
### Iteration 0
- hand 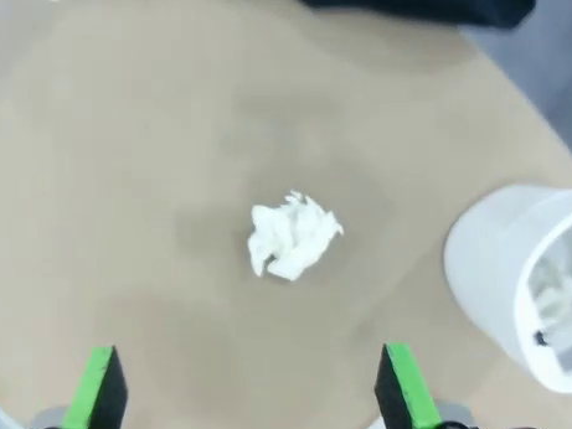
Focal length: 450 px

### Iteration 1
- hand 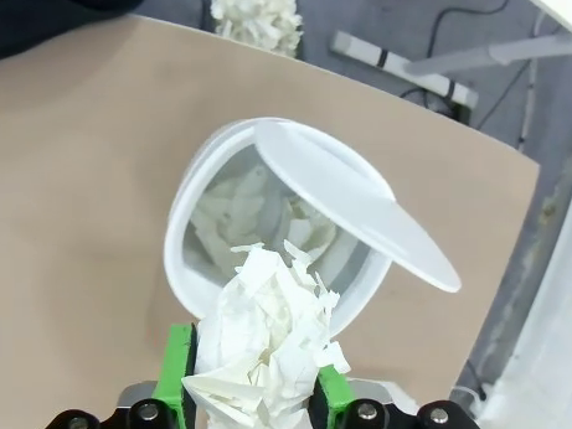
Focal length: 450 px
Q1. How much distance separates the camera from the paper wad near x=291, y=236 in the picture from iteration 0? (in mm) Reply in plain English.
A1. That's 365 mm.

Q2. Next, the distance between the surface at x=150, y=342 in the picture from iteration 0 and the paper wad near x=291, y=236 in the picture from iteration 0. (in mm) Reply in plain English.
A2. Straight line: 164 mm.

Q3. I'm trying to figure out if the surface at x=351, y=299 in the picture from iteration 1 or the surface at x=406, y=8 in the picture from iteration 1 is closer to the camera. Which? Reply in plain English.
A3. That's the surface at x=351, y=299 in the picture from iteration 1.

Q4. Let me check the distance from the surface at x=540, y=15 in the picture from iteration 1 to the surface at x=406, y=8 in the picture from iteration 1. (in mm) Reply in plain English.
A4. Looks like 551 mm.

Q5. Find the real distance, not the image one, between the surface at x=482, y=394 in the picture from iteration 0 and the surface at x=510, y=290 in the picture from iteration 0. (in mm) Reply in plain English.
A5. It's about 207 mm.

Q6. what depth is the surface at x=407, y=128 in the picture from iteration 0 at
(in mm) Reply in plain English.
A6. Roughly 373 mm from the viewpoint.

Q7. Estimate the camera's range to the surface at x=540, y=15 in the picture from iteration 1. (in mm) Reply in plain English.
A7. Looks like 1322 mm.

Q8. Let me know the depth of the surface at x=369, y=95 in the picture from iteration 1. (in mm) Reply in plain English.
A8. It's 387 mm away.

